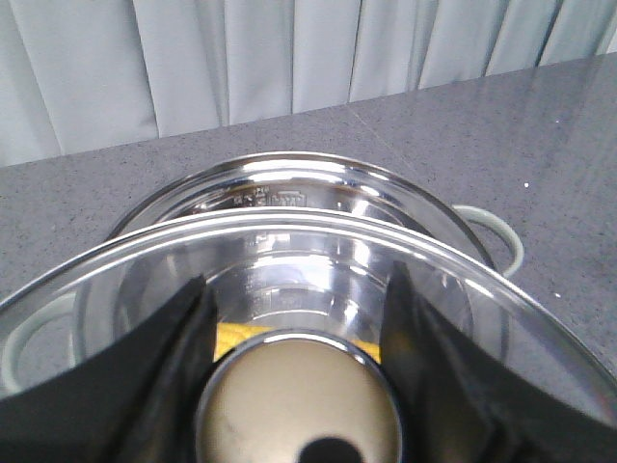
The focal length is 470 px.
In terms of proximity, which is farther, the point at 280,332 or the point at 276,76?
the point at 276,76

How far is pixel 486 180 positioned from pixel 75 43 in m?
0.488

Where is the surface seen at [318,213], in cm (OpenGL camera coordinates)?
(0.4, -0.1, -19.7)

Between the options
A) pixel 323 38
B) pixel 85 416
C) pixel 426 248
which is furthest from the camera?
pixel 323 38

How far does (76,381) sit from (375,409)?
0.182 feet

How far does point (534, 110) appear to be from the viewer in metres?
0.719

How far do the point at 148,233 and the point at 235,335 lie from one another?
0.184ft

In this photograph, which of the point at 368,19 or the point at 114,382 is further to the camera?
the point at 368,19

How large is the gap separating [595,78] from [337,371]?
90.3 centimetres

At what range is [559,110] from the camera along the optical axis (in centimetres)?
72.2

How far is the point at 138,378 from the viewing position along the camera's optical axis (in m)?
0.077

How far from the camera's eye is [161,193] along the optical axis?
1.046 ft

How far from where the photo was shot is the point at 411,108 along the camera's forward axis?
70.9 centimetres

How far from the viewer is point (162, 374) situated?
3.34 inches

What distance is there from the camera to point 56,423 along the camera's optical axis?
0.218ft

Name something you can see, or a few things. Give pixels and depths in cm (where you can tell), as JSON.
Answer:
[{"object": "knob", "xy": [300, 406], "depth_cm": 9.5}, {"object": "lid", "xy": [290, 290], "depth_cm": 20.6}, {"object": "corn", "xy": [236, 336]}]

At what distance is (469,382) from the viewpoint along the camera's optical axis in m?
0.077

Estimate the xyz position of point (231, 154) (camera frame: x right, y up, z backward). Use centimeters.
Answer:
(-9.8, 7.0, -59.5)
